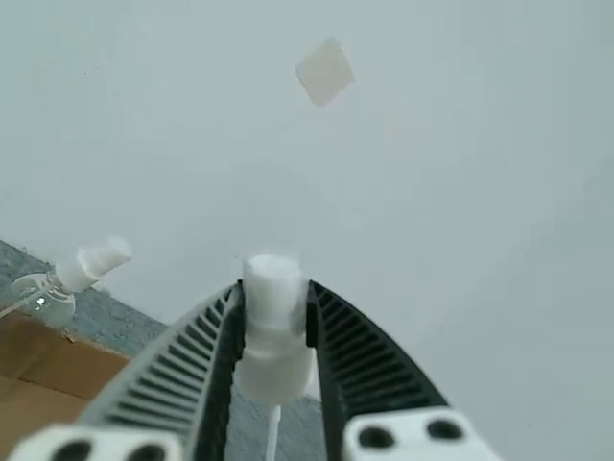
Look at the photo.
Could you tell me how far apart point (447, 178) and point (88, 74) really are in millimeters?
around 411 mm
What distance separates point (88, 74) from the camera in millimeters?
around 374 mm
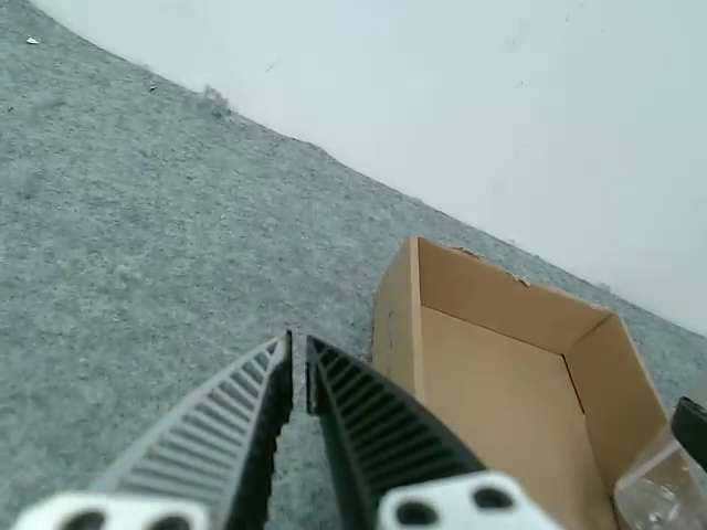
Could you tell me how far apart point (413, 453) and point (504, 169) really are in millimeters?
around 469 mm
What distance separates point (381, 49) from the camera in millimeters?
around 462 mm
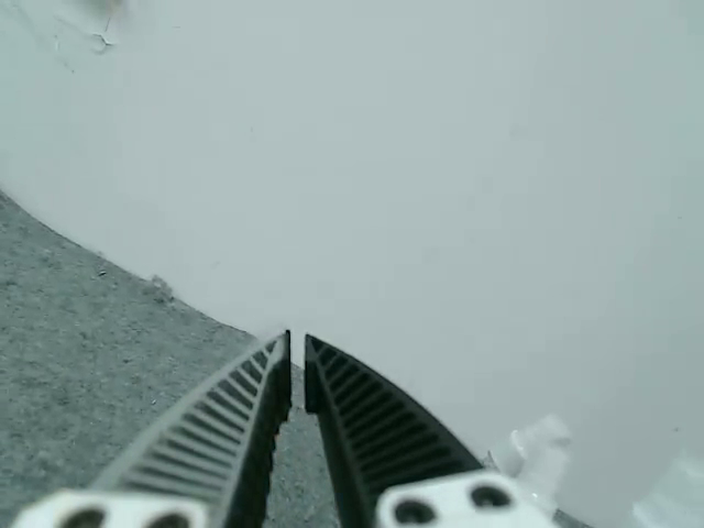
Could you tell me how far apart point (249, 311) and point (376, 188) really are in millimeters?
around 162 mm
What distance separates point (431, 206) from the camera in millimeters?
around 405 mm
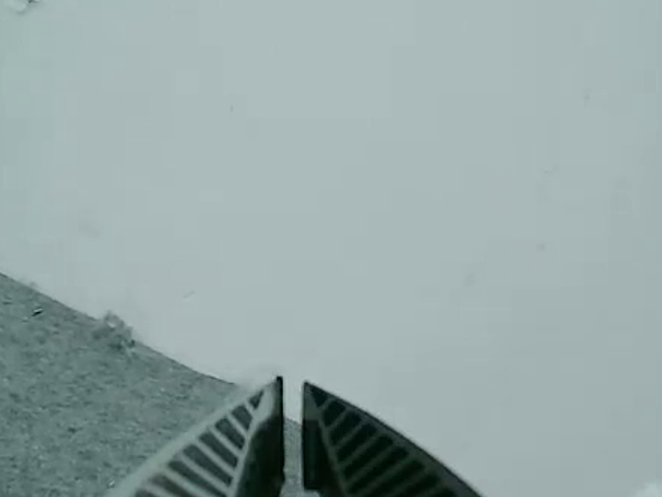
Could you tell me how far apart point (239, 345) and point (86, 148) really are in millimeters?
around 157 mm
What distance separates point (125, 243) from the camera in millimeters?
around 445 mm
